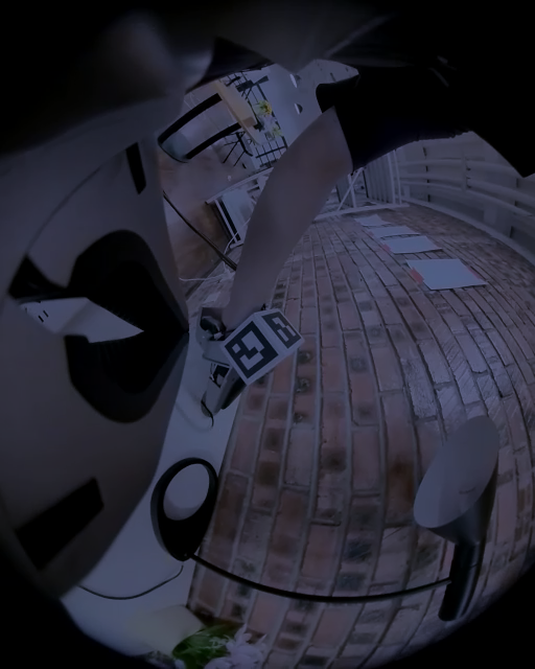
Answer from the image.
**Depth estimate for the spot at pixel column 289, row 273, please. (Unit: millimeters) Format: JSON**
{"result_mm": 732}

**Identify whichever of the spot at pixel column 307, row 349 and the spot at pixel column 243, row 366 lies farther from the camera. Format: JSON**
{"result": "spot at pixel column 307, row 349"}

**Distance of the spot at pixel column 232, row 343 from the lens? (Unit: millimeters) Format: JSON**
{"result_mm": 184}

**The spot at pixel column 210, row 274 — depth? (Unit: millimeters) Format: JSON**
{"result_mm": 1231}

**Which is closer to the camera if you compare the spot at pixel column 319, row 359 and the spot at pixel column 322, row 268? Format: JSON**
{"result": "spot at pixel column 319, row 359"}

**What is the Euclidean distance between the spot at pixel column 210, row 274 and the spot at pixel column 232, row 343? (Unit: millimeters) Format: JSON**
{"result_mm": 1245}

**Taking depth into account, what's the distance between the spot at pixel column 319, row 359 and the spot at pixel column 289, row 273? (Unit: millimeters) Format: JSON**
{"result_mm": 503}

